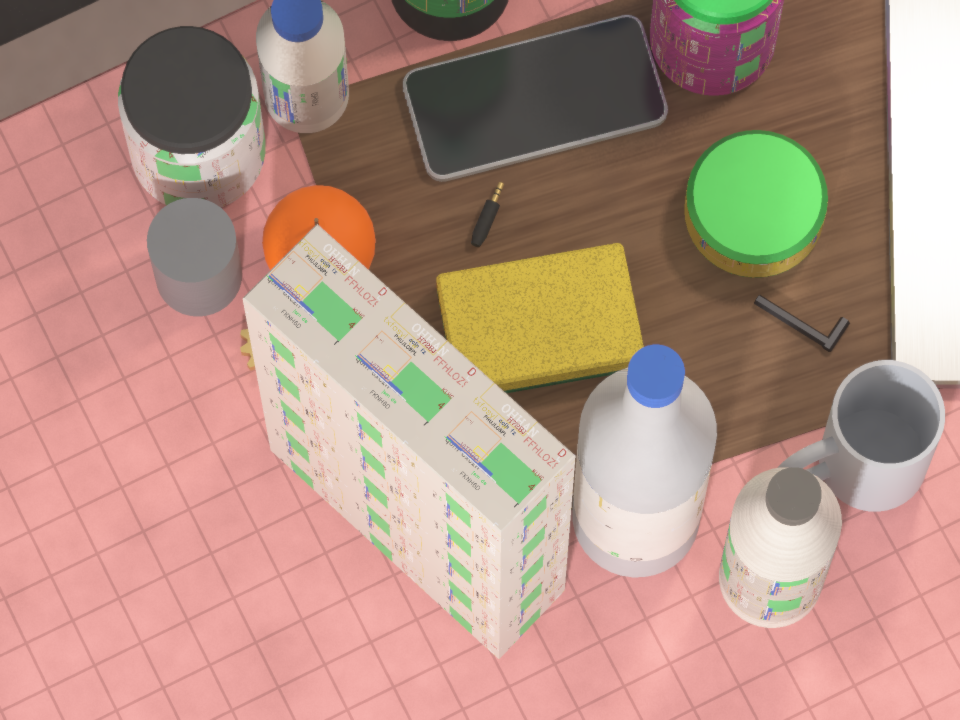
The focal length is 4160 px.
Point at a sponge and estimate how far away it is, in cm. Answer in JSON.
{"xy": [543, 317], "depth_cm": 248.1}
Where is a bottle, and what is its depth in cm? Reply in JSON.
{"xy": [303, 64], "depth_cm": 244.1}
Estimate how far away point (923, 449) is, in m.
2.476
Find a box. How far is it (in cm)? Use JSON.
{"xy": [411, 441], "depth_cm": 217.2}
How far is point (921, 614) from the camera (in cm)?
245.6
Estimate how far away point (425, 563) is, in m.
2.388
